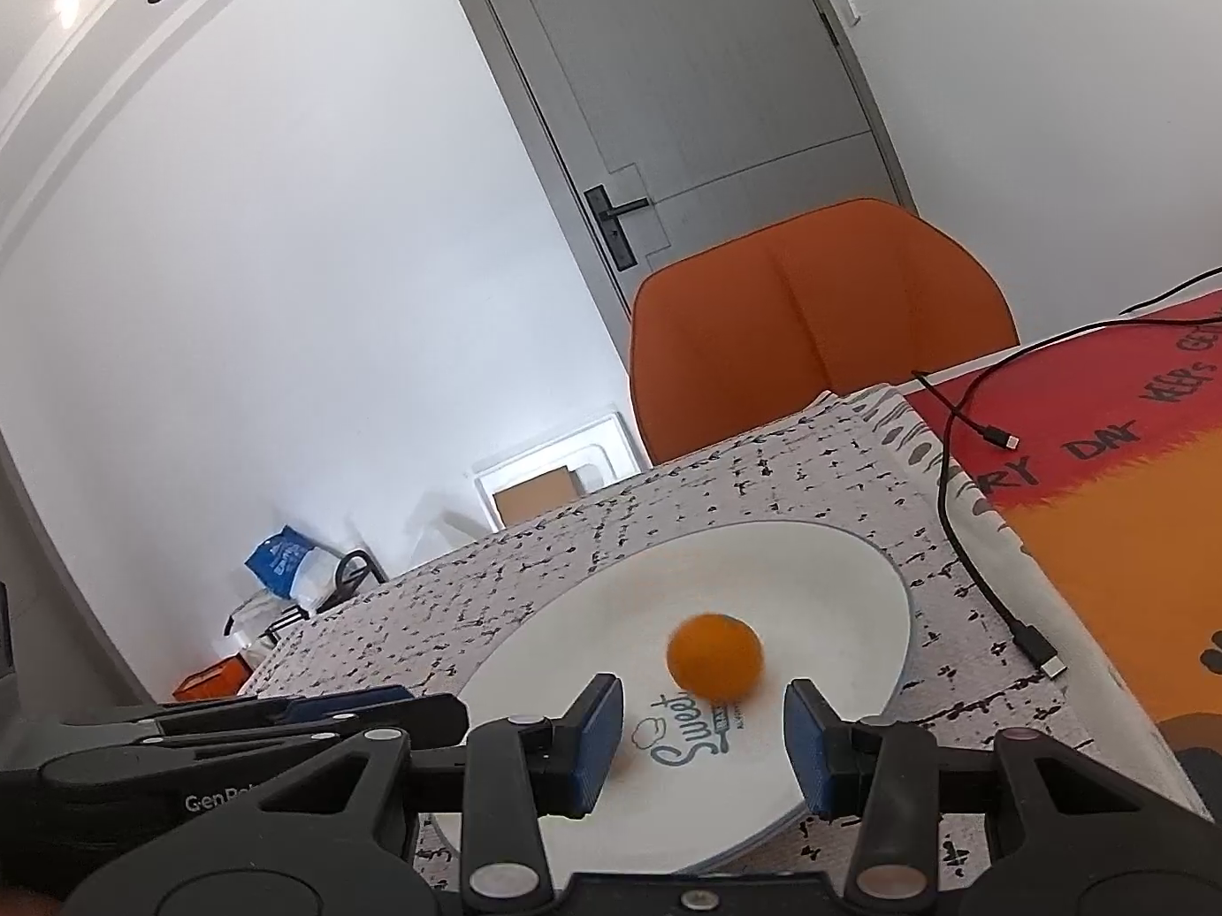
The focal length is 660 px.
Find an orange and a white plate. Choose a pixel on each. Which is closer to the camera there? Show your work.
Orange: at (713, 653), depth: about 25.2 cm
White plate: at (692, 790), depth: about 22.8 cm
Comparison: 22.8 < 25.2
Answer: white plate
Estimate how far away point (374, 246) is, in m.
1.543
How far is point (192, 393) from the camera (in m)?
1.667
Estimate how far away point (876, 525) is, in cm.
34.4
